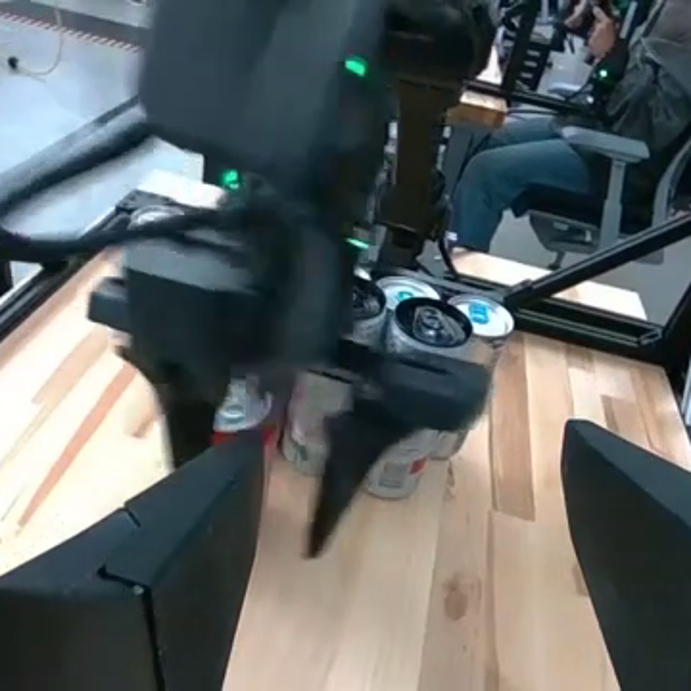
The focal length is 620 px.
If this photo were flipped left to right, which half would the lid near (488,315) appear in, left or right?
left

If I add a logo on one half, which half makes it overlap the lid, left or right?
right

